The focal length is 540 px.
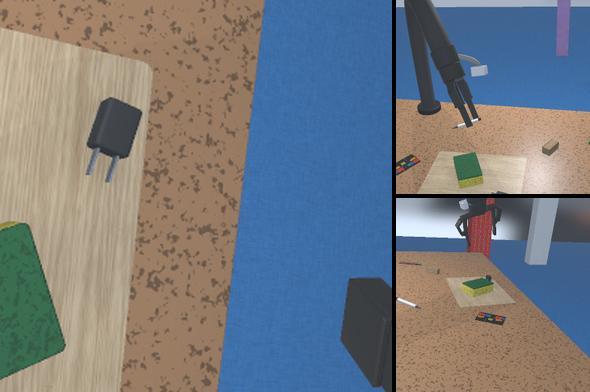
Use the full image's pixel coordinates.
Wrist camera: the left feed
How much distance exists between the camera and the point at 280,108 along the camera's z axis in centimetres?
123.1

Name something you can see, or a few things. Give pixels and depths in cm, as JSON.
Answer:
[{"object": "plug", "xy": [113, 132], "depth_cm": 29.9}]

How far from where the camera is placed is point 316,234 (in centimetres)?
127.3

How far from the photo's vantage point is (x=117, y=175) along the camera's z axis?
32.0 cm

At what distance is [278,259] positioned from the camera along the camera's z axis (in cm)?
121.7

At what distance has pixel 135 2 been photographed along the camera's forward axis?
0.329 metres

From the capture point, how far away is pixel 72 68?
0.306m

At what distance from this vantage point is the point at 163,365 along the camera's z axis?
33.4 cm

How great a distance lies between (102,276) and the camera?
1.029 feet
